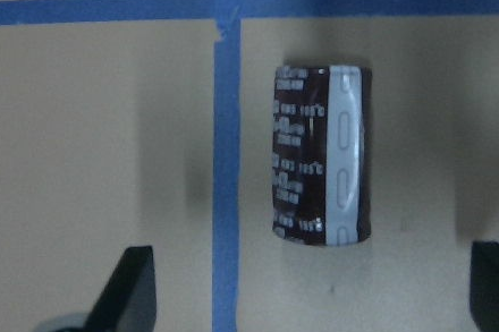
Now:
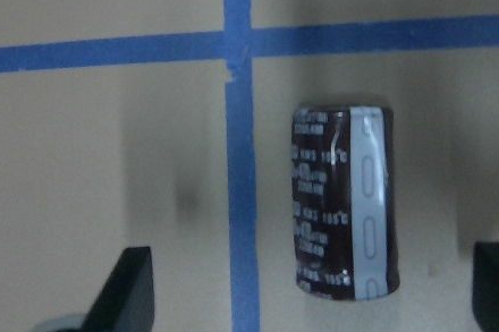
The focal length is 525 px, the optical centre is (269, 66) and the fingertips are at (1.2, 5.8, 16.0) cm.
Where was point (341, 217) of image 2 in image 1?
[316, 167]
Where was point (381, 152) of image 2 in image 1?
[358, 108]
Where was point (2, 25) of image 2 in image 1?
out of view
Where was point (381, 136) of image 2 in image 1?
[359, 93]
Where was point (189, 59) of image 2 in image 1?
[181, 18]
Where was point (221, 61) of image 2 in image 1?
[211, 21]
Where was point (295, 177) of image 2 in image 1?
[275, 130]
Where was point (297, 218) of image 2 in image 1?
[276, 169]
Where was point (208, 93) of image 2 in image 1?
[197, 51]
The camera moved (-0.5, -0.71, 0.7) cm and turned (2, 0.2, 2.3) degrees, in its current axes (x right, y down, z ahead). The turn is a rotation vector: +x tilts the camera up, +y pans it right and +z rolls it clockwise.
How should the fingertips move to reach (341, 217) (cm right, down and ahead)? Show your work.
In image 1: (316, 167)
Lens distortion: small
Without the rotation = (316, 167) rotated by (-2, -0.2, -2.3) degrees = (319, 184)
Shift in y = 184 - 217 = -33 px
Pixels from centre = 184 - 66 = 118 px
Depth = (focal length * move down - pixels from centre * move ahead) / shift = (525 * (-0.71) - 118 * 0.7) / (-33) = (-372.75 - 82.6) / (-33) = -455.35 / (-33) = 13.8 cm
Right of the camera = (x - centre x) * depth / focal length = (341 - 269) * 13.8 / 525 = 1.9 cm
Down from the camera = (y - centre y) * depth / focal length = (217 - 66) * 13.8 / 525 = 4.0 cm
Offset = (right, down, depth) - fingertips = (1.9, 4.0, 13.8) - (1.2, 5.8, 16.0) = (0.7, -1.8, -2.2) cm
Is that point where the fingertips would close? no
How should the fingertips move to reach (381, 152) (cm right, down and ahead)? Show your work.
In image 1: (358, 108)
Lens distortion: small
Without the rotation = (358, 108) rotated by (-2, -0.2, -2.3) degrees = (358, 123)
Shift in y = 123 - 152 = -29 px
Pixels from centre = 123 - 66 = 57 px
Depth = (focal length * move down - pixels from centre * move ahead) / shift = (525 * (-0.71) - 57 * 0.7) / (-29) = (-372.75 - 39.9) / (-29) = -412.65 / (-29) = 14.2 cm
Right of the camera = (x - centre x) * depth / focal length = (381 - 269) * 14.2 / 525 = 3.0 cm
Down from the camera = (y - centre y) * depth / focal length = (152 - 66) * 14.2 / 525 = 2.3 cm
Offset = (right, down, depth) - fingertips = (3.0, 2.3, 14.2) - (1.2, 5.8, 16.0) = (1.8, -3.5, -1.8) cm
Is that point where the fingertips would close? no
